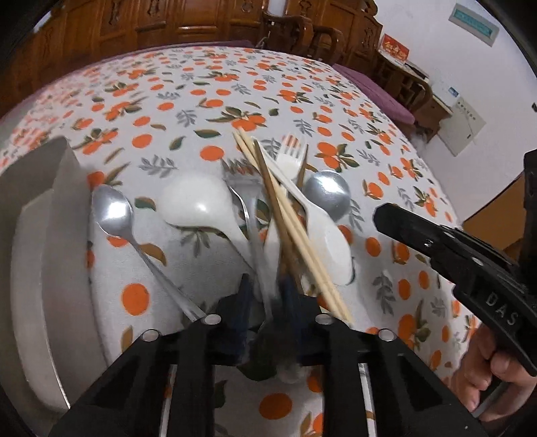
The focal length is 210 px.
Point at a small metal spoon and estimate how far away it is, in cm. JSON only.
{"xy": [327, 188], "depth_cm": 15.7}
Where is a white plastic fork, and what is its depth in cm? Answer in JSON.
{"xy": [291, 154], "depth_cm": 19.8}
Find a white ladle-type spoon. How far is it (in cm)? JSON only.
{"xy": [194, 199], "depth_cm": 12.8}
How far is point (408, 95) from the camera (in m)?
0.805
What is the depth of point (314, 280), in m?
0.128
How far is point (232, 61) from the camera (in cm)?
31.3
